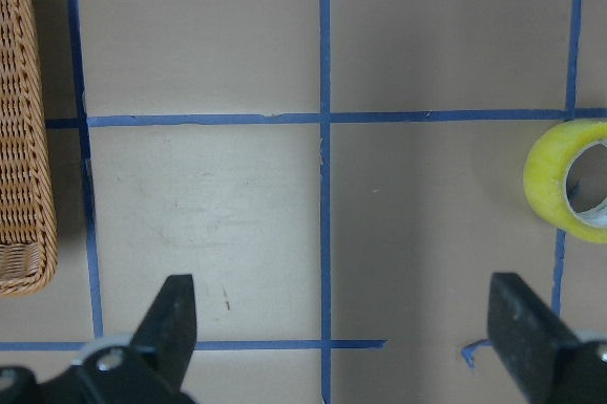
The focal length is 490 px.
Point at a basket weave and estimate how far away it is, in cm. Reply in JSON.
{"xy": [8, 246], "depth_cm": 47.8}
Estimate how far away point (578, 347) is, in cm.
10.6
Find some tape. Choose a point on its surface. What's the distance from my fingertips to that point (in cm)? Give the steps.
Where the fingertips would meet: at (341, 285), depth ≈ 15.9 cm
Tape: at (606, 222), depth ≈ 45.5 cm
Forward = object depth - fingertip depth = 45.5 - 15.9 = 29.6 cm
Right of the fingertips ≈ 26.8 cm
Down from the fingertips ≈ 1.4 cm
Straight-line distance = √(forward² + right² + down²) = √(29.6² + 26.8² + 1.4²) = 40.0 cm
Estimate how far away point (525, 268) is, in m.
0.501
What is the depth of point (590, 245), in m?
0.499
